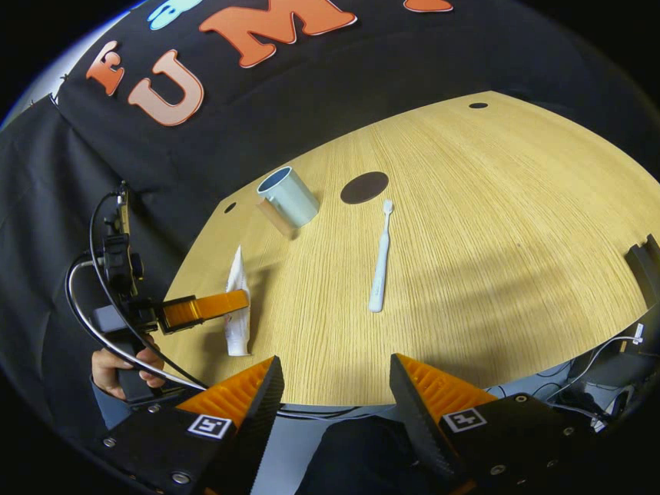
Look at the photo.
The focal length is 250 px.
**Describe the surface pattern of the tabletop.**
The tabletop has a light wood-grain pattern of fine streaks.

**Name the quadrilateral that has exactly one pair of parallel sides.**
A trapezoid (or trapezium)

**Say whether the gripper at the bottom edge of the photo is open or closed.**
It is open, with a wide gap between its two fingers.

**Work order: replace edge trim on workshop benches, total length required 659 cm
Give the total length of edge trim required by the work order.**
659 cm

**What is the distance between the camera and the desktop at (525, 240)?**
Around 0.193 metres

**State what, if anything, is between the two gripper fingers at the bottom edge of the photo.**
Those two fingers aren't holding any object.

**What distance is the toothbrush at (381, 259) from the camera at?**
Around 0.274 metres

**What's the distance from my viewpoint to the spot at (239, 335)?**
Around 0.275 metres

